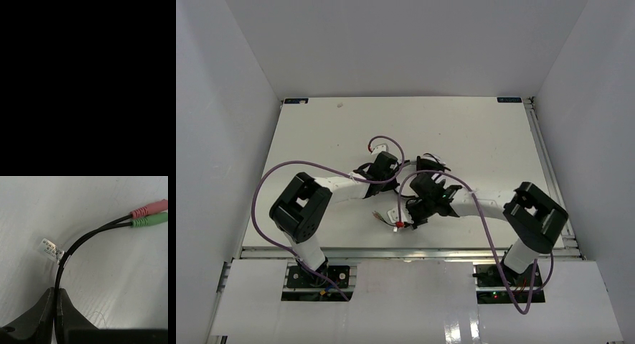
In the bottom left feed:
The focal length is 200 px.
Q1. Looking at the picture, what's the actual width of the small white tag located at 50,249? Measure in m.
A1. 0.011 m

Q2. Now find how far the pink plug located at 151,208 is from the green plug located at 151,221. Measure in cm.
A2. 1.0 cm

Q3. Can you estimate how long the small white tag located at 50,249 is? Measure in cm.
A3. 1.9 cm

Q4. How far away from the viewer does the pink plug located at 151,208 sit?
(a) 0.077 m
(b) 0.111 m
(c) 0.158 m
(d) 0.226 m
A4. c

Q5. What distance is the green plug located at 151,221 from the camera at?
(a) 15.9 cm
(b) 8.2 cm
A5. a

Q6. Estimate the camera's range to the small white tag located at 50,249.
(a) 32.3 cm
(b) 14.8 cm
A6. b

